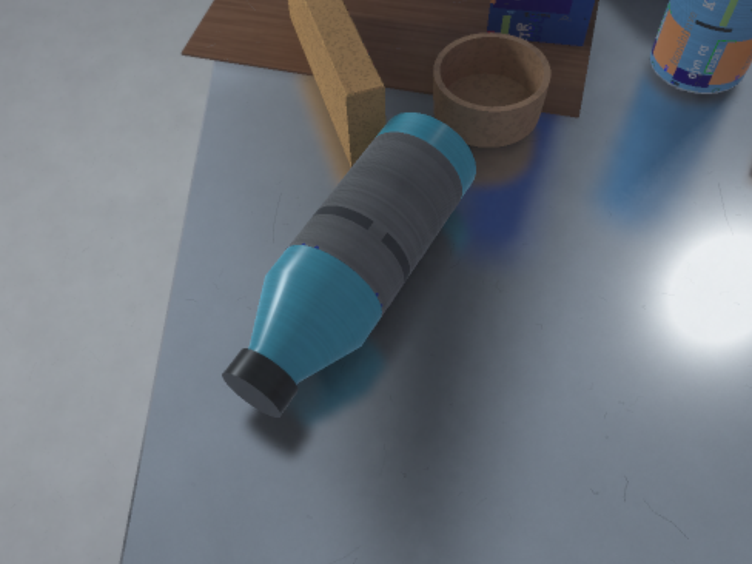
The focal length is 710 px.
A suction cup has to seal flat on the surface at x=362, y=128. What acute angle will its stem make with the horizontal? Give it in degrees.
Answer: 0
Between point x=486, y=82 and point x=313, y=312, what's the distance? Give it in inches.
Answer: 8.1
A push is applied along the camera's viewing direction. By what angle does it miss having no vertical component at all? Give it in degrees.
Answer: 58
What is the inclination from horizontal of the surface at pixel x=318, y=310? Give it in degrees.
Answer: 35
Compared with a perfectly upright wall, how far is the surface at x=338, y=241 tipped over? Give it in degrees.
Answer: 88
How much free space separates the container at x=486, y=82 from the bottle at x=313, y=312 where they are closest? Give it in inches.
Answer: 1.4
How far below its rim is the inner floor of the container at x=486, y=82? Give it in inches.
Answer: 1.0
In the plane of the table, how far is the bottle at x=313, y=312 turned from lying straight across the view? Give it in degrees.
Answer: 59
